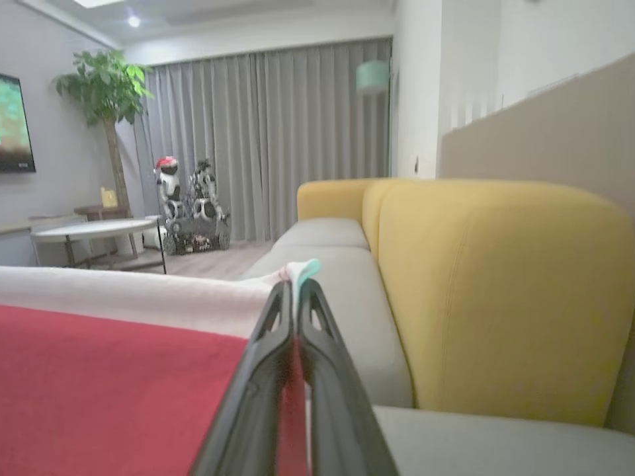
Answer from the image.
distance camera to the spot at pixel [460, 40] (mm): 1715
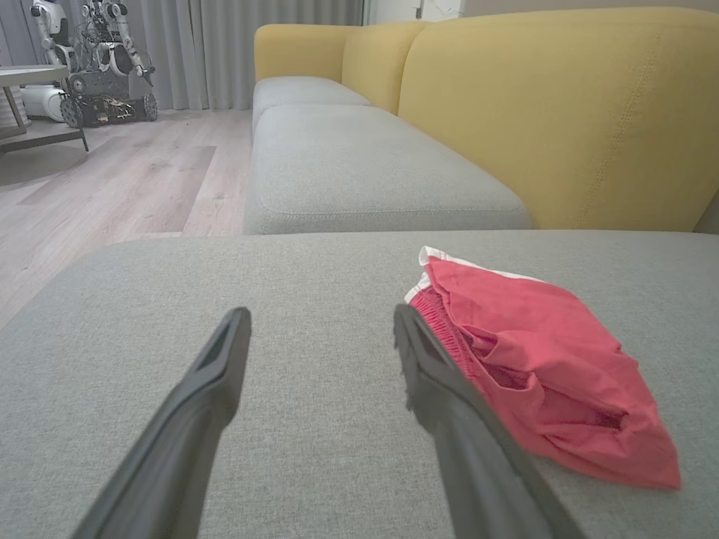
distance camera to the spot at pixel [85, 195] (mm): 1479
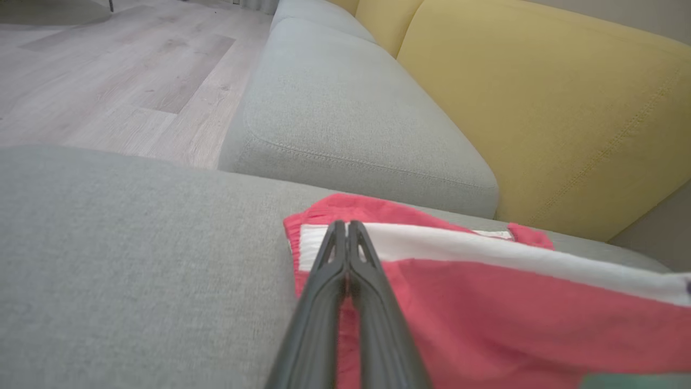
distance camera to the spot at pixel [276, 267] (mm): 202
